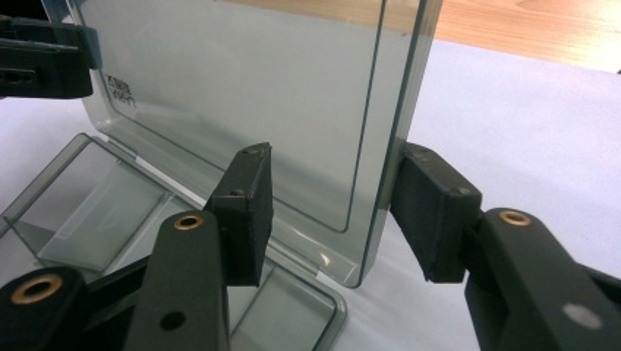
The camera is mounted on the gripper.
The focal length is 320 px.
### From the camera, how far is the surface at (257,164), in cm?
~9.0 centimeters

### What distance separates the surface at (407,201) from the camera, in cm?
~9.6 centimeters

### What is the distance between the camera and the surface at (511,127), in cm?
~17.3 centimeters

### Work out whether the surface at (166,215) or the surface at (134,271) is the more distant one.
the surface at (166,215)

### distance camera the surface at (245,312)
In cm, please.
~16.3 centimeters

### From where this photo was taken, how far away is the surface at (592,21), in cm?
~21.7 centimeters

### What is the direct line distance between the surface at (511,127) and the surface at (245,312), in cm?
~17.4 centimeters

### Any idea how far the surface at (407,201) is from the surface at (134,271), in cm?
~7.4 centimeters

